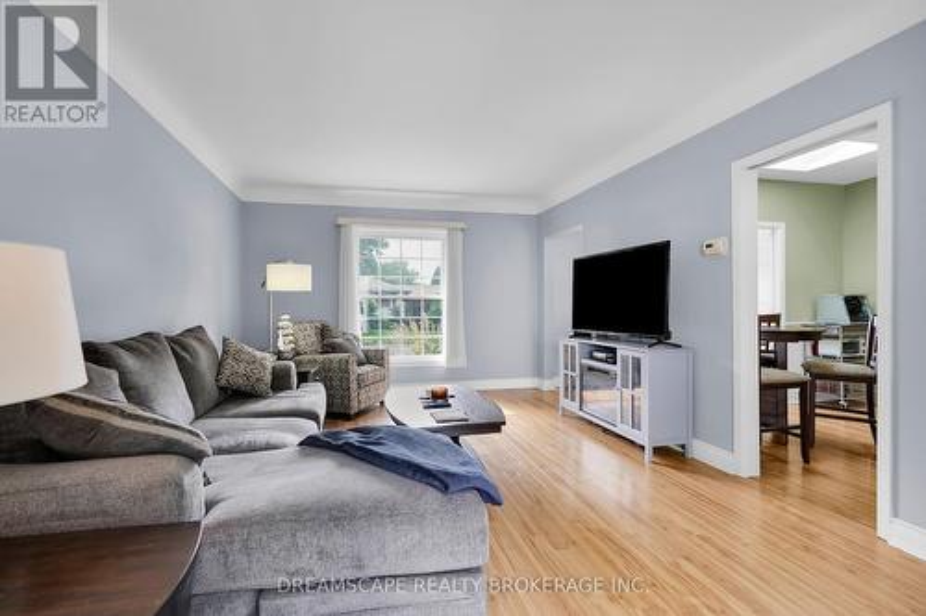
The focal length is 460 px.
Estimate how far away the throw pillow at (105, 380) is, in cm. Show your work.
Endpoints: (80, 388), (126, 401)
True size ≈ 17.9 cm
Size in the image = sqrt((126 - 80)^2 + (401 - 388)^2) = 48 px
Depth = focal length * true size / size in the image = 460 * 17.9 / 48 = 171.5 cm
